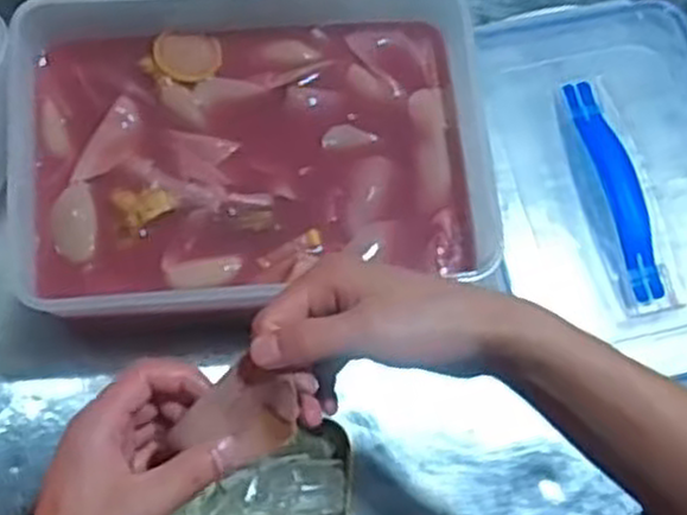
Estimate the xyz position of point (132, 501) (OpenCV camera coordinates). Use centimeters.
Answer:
(-9.9, 11.4, 39.7)

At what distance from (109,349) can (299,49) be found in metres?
0.26

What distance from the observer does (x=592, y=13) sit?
748 mm

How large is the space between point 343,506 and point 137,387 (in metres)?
0.22

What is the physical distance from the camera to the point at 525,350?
1.358 feet

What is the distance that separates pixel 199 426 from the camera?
0.44 metres

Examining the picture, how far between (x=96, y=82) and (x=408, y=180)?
0.23 meters

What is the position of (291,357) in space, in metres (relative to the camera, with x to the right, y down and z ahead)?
(-0.026, 0.047, 0.406)

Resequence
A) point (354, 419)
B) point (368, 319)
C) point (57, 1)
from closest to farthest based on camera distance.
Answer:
point (368, 319)
point (57, 1)
point (354, 419)

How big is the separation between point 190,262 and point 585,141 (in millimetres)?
332

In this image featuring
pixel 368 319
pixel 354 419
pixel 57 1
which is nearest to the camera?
pixel 368 319

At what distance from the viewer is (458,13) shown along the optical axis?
60.8 cm

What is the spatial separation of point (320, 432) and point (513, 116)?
0.29 metres

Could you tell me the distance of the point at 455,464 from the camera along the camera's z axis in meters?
0.64

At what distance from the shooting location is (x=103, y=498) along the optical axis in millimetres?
395

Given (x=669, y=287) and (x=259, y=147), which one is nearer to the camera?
(x=259, y=147)

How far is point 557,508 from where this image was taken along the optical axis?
2.083 ft

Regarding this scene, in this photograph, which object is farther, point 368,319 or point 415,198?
point 415,198

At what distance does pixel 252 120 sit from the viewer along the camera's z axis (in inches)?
24.02

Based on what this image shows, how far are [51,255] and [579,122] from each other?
0.42 meters

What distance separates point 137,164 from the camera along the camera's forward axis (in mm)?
593

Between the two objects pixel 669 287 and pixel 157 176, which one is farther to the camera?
pixel 669 287

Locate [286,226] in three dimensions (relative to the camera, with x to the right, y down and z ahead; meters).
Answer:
(-0.041, -0.020, 0.592)
